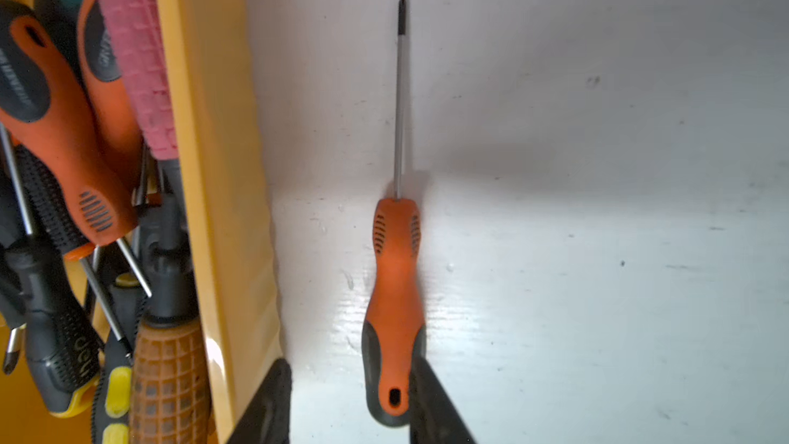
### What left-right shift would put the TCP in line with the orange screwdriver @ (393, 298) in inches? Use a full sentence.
Lining my fingers up with the orange screwdriver @ (393, 298) takes a sideways move of 0.7 inches right.

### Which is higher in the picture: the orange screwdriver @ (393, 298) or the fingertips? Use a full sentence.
In the picture, the orange screwdriver @ (393, 298) appears higher than the fingertips.

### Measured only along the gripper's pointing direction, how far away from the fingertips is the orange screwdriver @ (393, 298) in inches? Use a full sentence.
Looking down the gripper's axis, the fingertips are behind the orange screwdriver @ (393, 298) by 1.6 inches.

